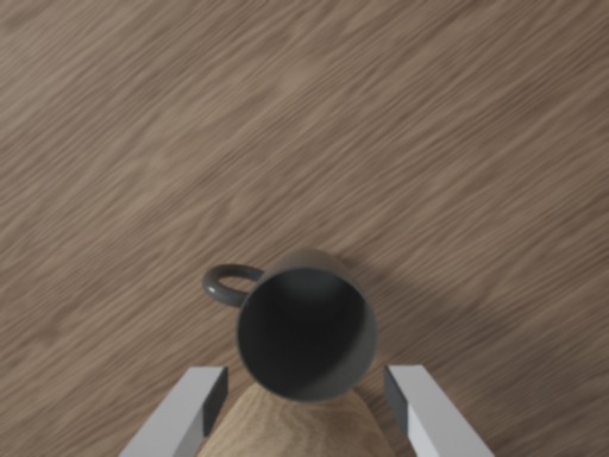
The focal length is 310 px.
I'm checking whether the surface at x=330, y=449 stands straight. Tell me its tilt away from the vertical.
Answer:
roughly 10°
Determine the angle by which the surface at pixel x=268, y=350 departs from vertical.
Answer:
roughly 2°
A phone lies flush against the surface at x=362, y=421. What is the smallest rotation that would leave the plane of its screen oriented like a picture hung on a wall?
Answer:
roughly 11°
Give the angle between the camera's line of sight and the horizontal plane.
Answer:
roughly 84°
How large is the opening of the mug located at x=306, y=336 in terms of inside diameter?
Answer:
roughly 71 millimeters
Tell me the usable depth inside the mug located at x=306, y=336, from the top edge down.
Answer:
roughly 85 millimeters
